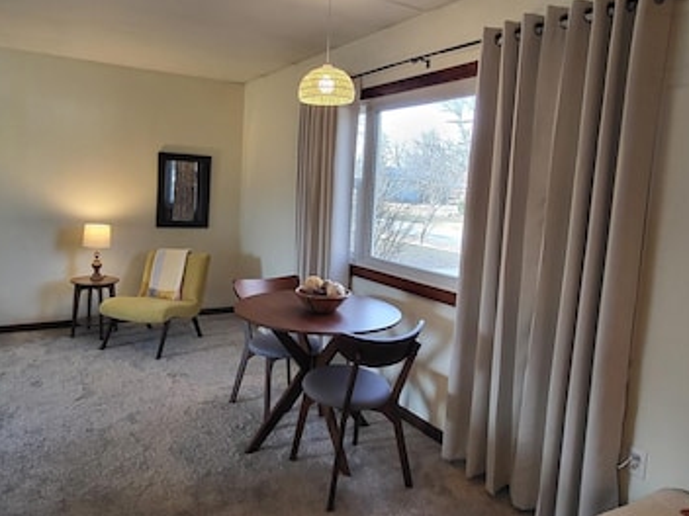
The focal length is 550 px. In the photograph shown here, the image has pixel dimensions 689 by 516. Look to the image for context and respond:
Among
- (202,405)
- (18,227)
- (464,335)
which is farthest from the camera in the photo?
(18,227)

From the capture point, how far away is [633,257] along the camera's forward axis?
203 cm

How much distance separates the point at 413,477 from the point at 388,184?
5.73 feet

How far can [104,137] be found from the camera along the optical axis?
4.54 meters

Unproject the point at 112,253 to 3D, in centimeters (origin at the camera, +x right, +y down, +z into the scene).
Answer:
(-208, -4, 473)

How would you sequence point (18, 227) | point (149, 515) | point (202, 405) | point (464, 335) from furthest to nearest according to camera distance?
point (18, 227), point (202, 405), point (464, 335), point (149, 515)

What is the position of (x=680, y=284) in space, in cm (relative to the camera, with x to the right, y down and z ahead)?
(113, 9, 199)

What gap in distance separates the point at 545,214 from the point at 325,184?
1.70 m

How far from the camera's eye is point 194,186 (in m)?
5.06

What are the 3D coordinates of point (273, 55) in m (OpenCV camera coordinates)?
(-0.54, -1.51, 4.07)

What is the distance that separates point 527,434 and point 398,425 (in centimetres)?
53

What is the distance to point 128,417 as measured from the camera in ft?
9.65

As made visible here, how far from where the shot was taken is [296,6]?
9.71ft

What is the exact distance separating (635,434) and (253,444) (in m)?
1.62

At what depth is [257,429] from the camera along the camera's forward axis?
2.92 metres

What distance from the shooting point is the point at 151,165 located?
480 centimetres

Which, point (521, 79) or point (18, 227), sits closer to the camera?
point (521, 79)

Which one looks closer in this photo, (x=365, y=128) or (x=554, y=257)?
(x=554, y=257)

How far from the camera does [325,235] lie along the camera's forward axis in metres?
3.70

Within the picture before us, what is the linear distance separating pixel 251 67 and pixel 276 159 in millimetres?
777

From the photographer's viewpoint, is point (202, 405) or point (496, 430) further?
point (202, 405)

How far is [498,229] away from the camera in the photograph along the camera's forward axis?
2.47 m

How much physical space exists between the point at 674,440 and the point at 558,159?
108 centimetres
